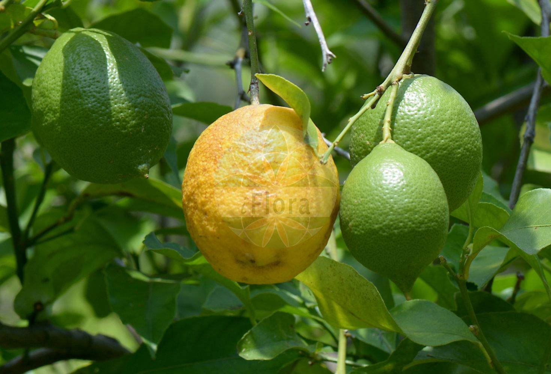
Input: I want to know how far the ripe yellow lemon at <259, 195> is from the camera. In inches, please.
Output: About 15.4 in from the camera.
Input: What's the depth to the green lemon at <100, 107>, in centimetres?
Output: I'd estimate 41.9 cm.
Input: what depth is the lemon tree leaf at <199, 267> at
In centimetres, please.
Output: Depth: 48.5 cm.
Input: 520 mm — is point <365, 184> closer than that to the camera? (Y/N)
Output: Y
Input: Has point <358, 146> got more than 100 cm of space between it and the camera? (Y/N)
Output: N
